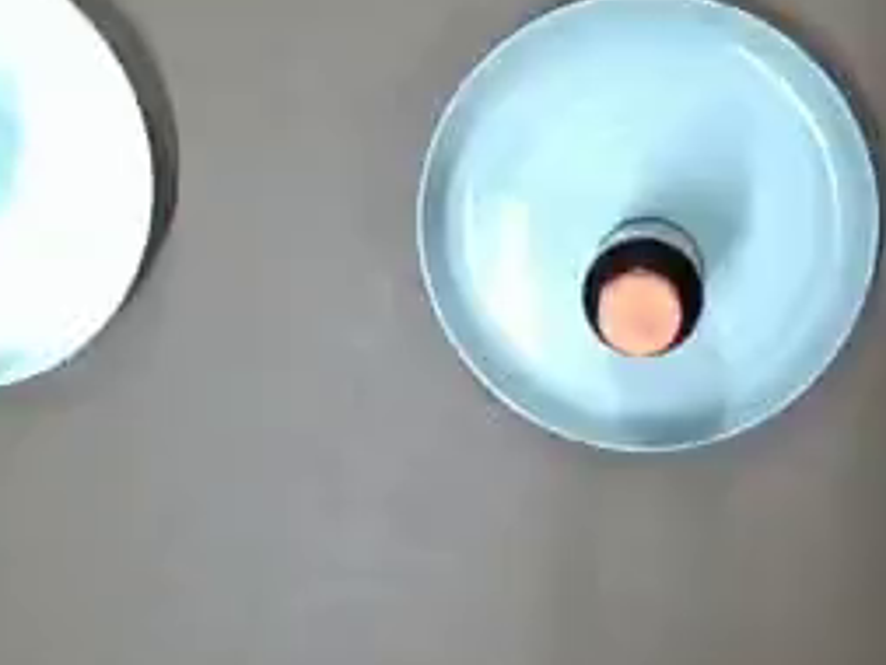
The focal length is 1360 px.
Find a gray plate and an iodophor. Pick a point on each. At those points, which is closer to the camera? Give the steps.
Gray plate: at (779, 110), depth ≈ 54.6 cm
Iodophor: at (646, 292), depth ≈ 46.7 cm
Compare the depths: 46.7 < 54.6
Answer: iodophor
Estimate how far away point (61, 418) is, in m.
0.596
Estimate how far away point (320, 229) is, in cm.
57.1
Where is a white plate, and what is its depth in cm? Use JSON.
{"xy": [43, 36], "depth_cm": 54.3}
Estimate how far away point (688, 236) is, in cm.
55.2
